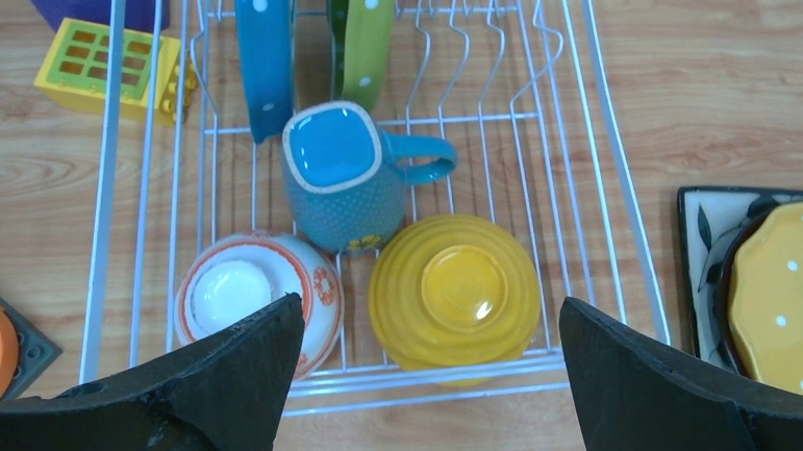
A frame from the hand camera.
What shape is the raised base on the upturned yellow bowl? Round, like a circle
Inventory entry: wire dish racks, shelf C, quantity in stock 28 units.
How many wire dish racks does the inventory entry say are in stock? The entry says 28 units are in stock.
Give me the range from the camera to the blue-grey mug at (x=340, y=177). No need to be exact. About 24 cm
If the hand keeps moving straight where it points, how far until the fingertips are level with the upturned red-and-white bowl at (x=247, y=298)? No need to be exact. About 6 cm
What is the forward (approach-axis) distance from the jaw tips to the upturned yellow bowl at (x=454, y=293)? No need to be exact. About 8 cm
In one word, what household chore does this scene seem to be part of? Dishwashing
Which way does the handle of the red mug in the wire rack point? The mug in the rack is blue, not red, and its handle points to the right.
